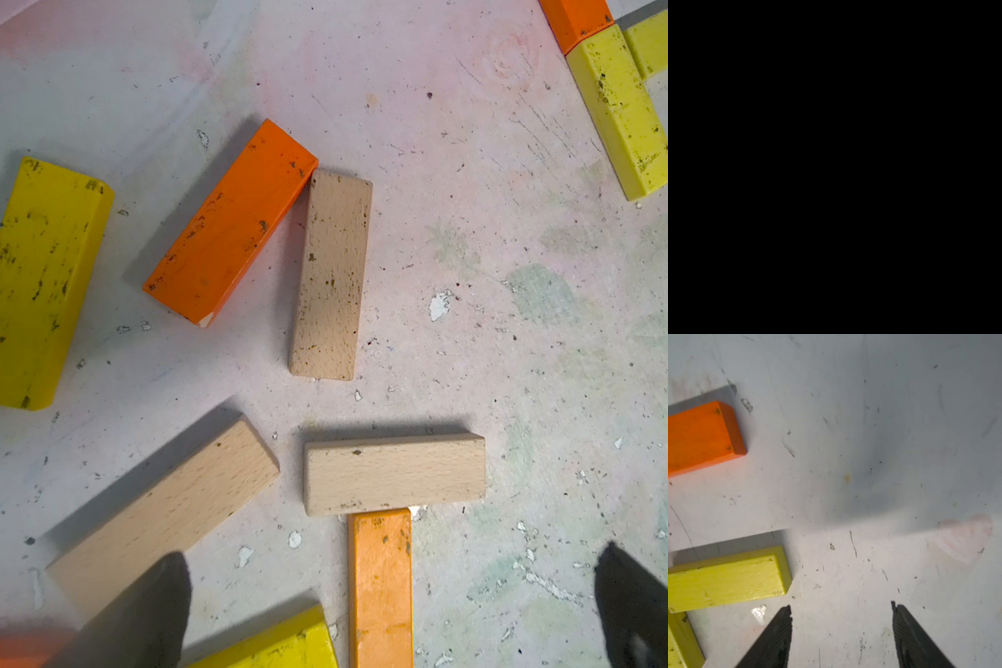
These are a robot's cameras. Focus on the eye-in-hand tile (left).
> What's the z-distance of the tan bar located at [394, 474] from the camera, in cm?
20.1cm
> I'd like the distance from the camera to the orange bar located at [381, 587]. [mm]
200mm
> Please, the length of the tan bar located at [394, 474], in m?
0.089m
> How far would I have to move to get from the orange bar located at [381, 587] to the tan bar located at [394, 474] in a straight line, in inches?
1.9in
